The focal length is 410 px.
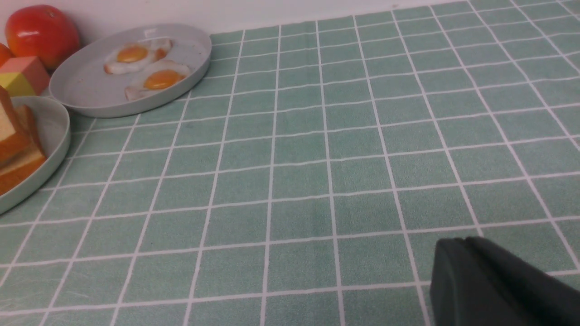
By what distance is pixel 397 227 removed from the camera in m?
0.29

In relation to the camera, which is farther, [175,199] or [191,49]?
[191,49]

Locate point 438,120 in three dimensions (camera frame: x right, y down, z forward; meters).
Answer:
(0.125, -0.045, 0.368)

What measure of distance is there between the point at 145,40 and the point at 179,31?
0.04 m

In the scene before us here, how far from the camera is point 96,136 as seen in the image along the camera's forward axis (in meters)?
0.42

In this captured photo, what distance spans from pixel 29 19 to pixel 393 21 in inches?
17.09

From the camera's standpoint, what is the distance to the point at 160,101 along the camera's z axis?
0.44 m

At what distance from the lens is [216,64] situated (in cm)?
49.9

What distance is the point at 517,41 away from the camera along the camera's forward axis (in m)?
0.45

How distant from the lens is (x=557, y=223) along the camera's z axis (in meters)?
0.27

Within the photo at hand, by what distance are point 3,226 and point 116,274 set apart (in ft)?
0.43

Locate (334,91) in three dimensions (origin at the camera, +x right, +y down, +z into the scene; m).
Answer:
(0.037, -0.082, 0.424)

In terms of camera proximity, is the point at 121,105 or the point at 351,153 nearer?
the point at 351,153

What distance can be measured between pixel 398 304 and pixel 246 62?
1.134ft

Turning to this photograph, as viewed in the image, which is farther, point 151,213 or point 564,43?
point 564,43

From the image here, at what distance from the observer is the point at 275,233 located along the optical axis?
0.30 m

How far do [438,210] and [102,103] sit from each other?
369 mm

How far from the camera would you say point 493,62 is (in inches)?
16.65

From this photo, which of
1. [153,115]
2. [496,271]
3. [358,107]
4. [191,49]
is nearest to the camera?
[496,271]

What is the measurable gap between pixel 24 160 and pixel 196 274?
209mm

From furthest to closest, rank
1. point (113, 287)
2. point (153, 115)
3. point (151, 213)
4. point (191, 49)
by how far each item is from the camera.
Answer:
point (191, 49), point (153, 115), point (151, 213), point (113, 287)

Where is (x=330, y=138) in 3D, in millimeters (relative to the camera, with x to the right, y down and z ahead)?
(29, -29, 370)

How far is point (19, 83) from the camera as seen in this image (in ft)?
1.51
